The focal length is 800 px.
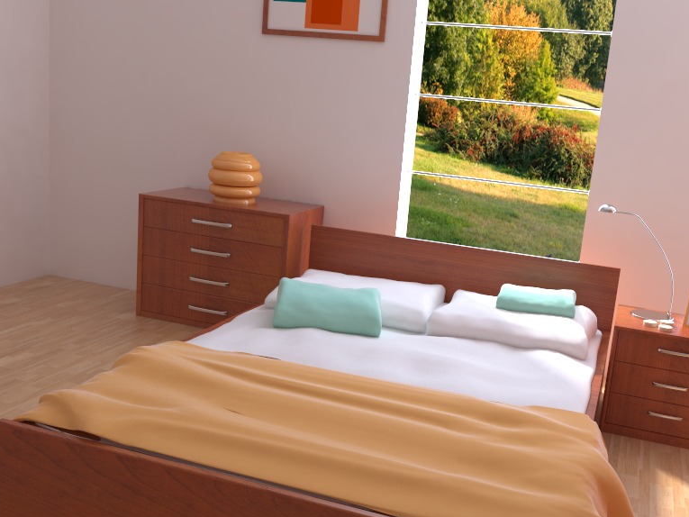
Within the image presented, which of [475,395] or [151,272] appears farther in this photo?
[151,272]

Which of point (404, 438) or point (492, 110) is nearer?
point (404, 438)

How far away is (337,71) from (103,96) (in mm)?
1378

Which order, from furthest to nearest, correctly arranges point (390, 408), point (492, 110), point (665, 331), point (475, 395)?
1. point (492, 110)
2. point (665, 331)
3. point (475, 395)
4. point (390, 408)

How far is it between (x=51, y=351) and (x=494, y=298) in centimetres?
190

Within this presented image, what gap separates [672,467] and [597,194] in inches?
51.5

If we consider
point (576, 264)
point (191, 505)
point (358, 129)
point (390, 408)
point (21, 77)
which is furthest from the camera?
point (21, 77)

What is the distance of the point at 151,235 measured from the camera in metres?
3.97

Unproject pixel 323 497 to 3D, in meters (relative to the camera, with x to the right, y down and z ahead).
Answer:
(-0.05, 0.54, 1.81)

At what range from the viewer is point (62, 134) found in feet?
15.0

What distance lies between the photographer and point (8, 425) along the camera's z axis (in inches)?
80.8

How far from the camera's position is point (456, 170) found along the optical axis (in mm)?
5834

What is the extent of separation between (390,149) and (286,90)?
618mm

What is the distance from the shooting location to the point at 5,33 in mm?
4196

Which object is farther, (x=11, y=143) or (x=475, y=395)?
(x=11, y=143)

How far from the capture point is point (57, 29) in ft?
14.6

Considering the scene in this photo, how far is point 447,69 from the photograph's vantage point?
5714mm

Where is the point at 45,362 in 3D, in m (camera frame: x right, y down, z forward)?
(-1.23, 0.43, 3.33)

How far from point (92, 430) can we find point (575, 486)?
1.17 meters

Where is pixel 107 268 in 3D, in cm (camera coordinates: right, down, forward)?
(-135, 6, 460)

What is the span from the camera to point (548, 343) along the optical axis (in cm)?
292

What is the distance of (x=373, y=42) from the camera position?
3.83 metres

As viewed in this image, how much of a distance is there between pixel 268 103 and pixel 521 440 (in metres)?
2.52
